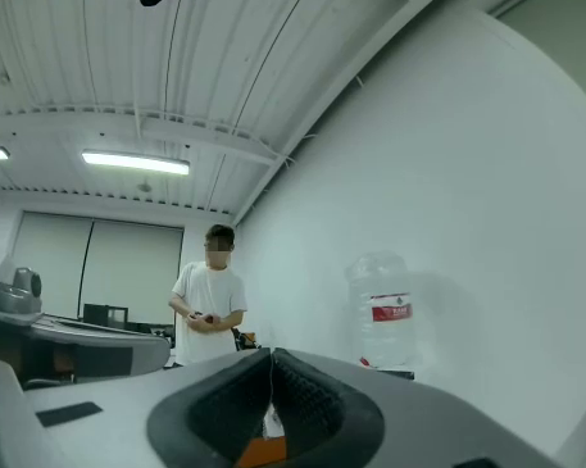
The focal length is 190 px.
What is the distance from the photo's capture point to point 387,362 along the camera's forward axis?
60.5 centimetres

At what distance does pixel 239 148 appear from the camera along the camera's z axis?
6.323ft

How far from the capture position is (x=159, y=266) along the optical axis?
2.988 metres

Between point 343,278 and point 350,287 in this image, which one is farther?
point 343,278

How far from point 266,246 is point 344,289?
1479mm

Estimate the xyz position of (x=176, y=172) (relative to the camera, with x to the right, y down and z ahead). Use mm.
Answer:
(-1256, -697, 1864)

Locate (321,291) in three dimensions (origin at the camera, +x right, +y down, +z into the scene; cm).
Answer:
(22.2, 44.4, 144.4)

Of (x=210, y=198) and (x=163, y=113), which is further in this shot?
(x=210, y=198)

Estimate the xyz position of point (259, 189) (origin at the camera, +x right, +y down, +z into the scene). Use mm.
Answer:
(-463, -637, 2672)

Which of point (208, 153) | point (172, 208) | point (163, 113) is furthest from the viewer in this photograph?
point (172, 208)

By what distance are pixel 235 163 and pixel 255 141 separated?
0.496 m

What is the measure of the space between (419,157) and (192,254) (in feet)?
11.167

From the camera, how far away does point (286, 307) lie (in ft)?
6.076

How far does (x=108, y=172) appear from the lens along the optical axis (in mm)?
2101

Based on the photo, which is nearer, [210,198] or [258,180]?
[258,180]

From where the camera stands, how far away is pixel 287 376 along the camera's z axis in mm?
89

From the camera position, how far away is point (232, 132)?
1901 mm

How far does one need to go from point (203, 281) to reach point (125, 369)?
3.599 feet

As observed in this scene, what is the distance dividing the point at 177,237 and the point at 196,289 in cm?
274.9

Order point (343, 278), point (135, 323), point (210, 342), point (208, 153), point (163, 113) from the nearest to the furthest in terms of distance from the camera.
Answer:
point (210, 342)
point (343, 278)
point (163, 113)
point (208, 153)
point (135, 323)

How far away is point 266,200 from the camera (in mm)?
2795

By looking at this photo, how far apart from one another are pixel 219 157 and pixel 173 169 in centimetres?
61.7

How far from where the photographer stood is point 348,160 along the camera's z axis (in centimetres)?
138.7
